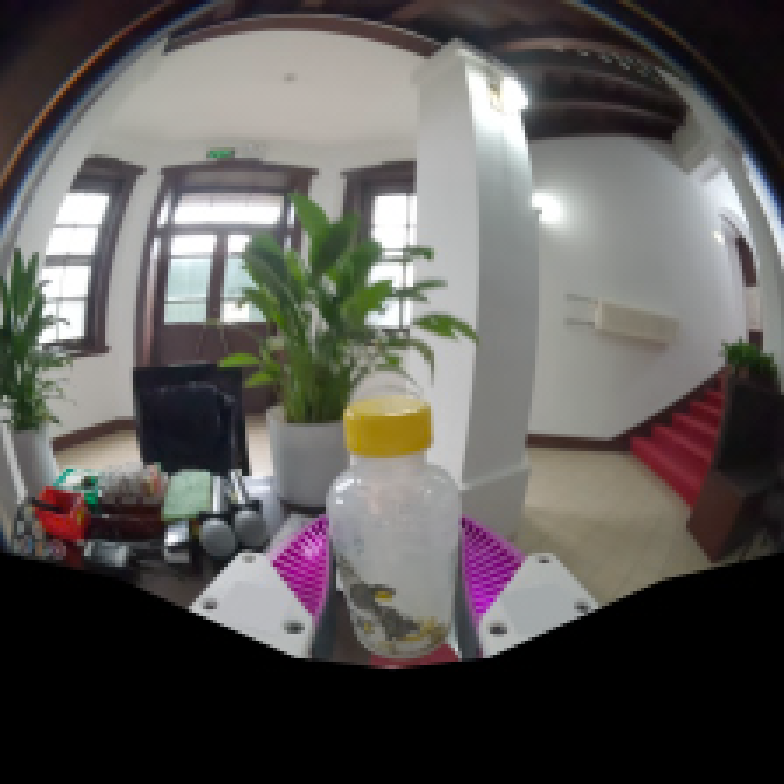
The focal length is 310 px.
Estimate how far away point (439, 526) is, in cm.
10.0
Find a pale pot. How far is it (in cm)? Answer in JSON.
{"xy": [313, 456], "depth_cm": 48.1}
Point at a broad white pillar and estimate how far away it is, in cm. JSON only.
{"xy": [477, 299], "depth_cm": 104.9}
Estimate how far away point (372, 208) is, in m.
3.18
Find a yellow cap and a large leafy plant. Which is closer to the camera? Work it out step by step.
Yellow cap: at (390, 428), depth ≈ 10.0 cm
Large leafy plant: at (334, 309), depth ≈ 52.1 cm
Depths: 10.0 < 52.1
Closer to the camera: yellow cap
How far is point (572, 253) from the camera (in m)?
2.45
